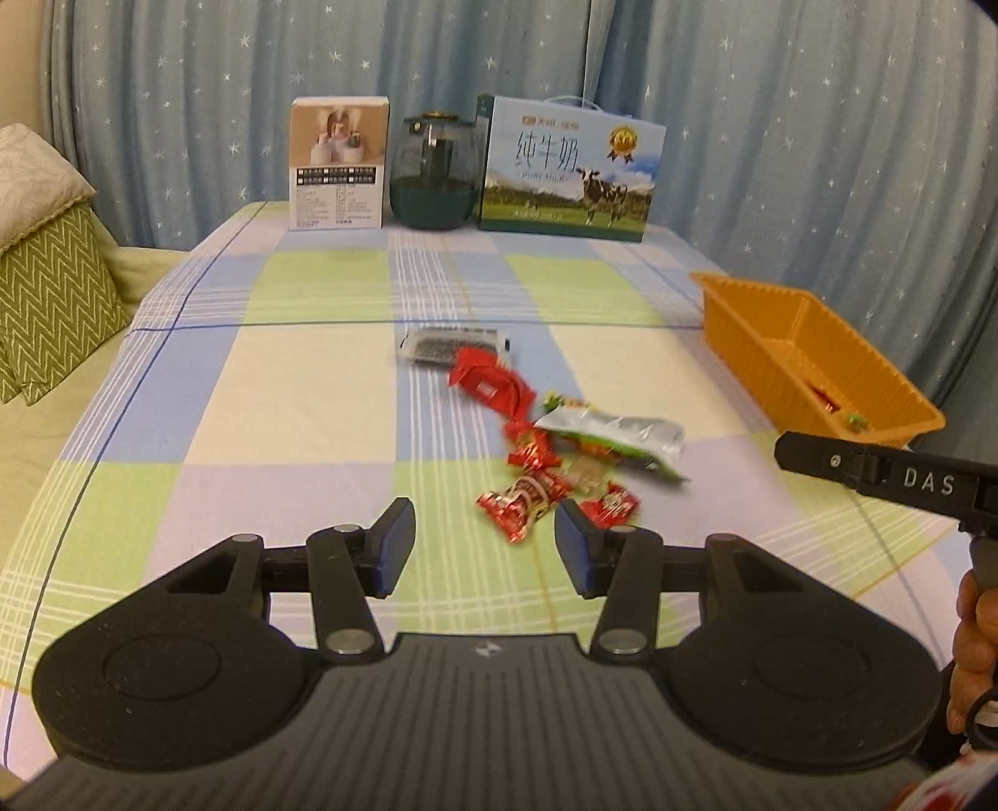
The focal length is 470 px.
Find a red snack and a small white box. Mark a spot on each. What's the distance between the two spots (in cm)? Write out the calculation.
Red snack: pixel (497, 387), depth ≈ 33.5 cm
Small white box: pixel (337, 136), depth ≈ 52.2 cm
Offset across the image ≈ 39.1 cm
Depth offset = 52.2 - 33.5 = 18.7 cm
Straight-line distance = √(offset across the image² + depth offset²) = √(39.1² + 18.7²) = 43.3 cm
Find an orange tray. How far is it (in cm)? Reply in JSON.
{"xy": [798, 353], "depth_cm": 49.1}
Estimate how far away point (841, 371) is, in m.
0.432
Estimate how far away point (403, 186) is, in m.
0.593
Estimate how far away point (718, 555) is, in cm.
8.3
